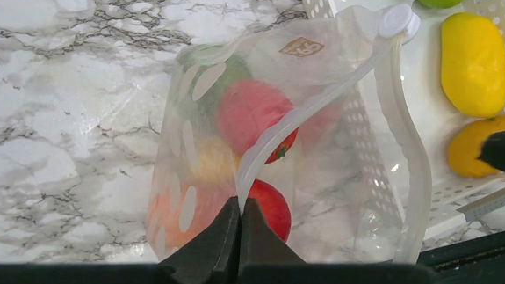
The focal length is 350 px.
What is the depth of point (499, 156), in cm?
14.3
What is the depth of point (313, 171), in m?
0.401
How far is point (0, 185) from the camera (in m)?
0.351
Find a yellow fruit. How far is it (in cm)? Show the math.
Location: (473, 50)
Opposite edges: (474, 14), (474, 117)
Span in the image = 117 - 14 = 103 px
Physical span ~ 11.2 cm
Depth = focal length * physical span / span in the image = 350 * 11.2 / 103 = 38.1 cm
